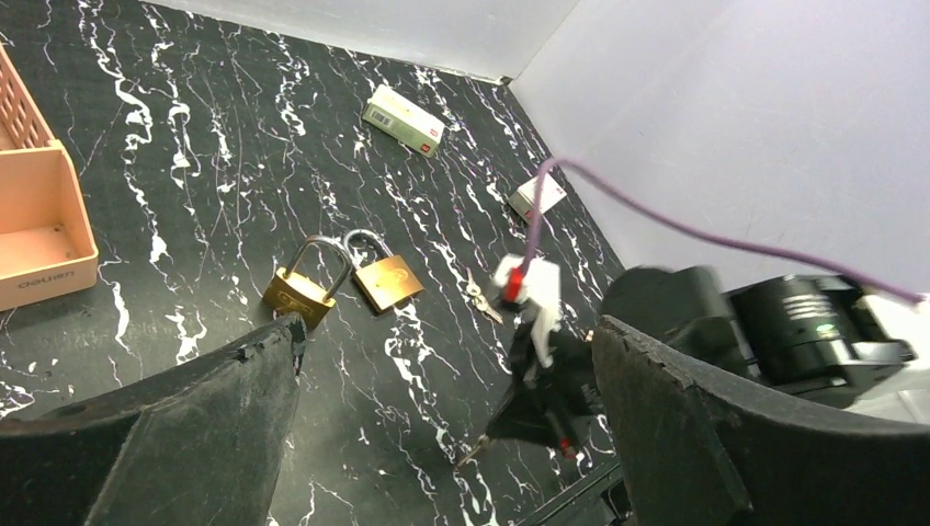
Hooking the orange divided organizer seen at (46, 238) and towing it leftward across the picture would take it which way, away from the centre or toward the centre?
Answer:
away from the centre
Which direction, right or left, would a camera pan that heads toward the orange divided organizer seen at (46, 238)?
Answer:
left
